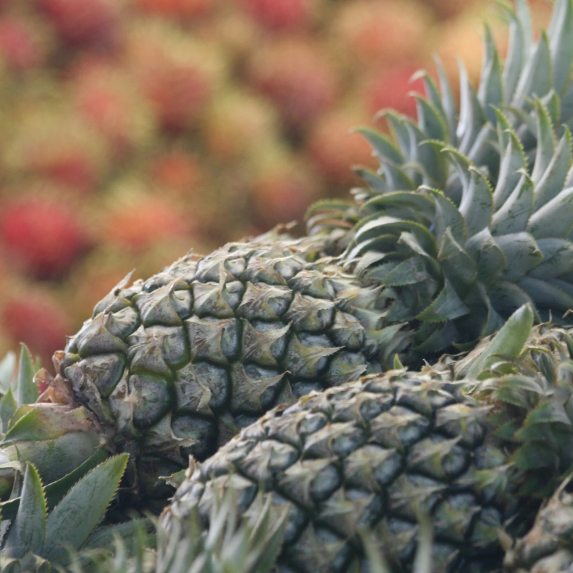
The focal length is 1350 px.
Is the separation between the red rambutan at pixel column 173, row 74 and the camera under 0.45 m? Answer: no
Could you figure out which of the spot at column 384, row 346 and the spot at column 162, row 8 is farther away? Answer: the spot at column 162, row 8
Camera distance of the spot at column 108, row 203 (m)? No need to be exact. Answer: 0.61 m
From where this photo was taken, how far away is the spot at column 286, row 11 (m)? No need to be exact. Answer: 0.68 m
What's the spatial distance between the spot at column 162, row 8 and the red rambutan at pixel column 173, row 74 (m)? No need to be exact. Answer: 0.05 m
